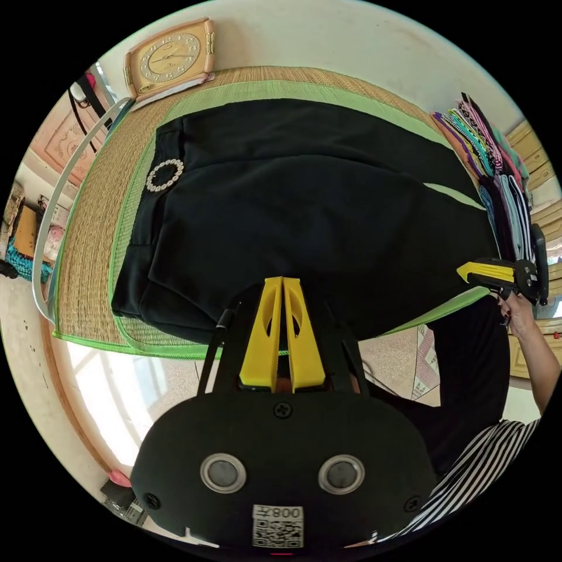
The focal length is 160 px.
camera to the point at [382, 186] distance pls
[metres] I'd estimate 0.210 metres.
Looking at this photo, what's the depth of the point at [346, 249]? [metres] Its depth is about 0.201 metres.
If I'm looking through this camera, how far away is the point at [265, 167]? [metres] Close to 0.202 metres.
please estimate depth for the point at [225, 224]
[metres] 0.191 metres or so.
